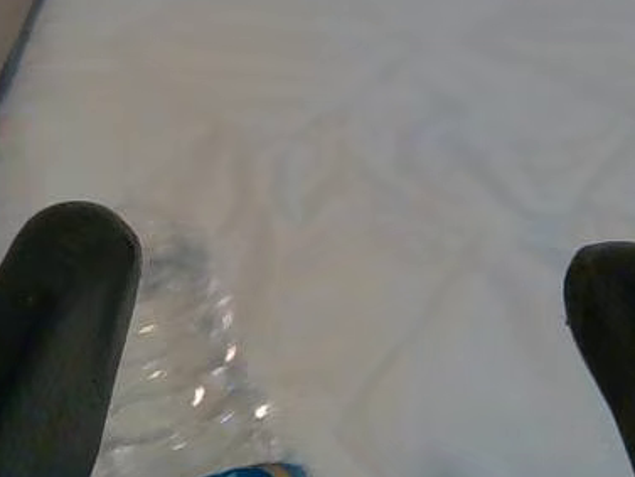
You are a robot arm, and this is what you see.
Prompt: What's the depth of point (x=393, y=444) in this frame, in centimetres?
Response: 22.1 centimetres.

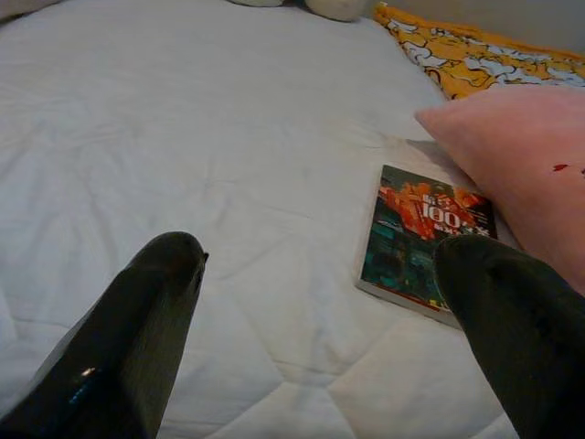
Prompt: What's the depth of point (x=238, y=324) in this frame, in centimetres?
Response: 28.7 centimetres.

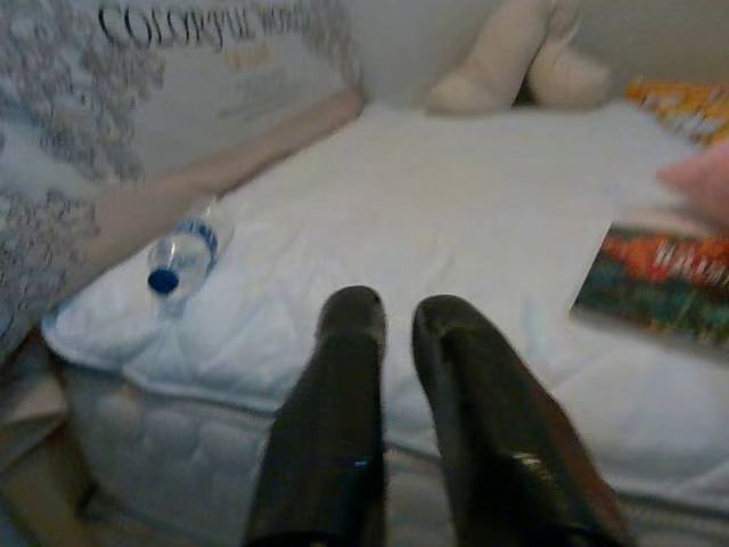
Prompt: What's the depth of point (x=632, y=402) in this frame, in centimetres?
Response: 35.9 centimetres.

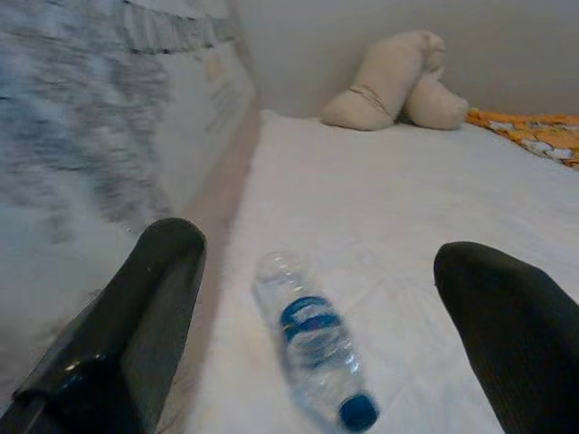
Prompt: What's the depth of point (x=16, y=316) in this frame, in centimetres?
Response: 17.2 centimetres.

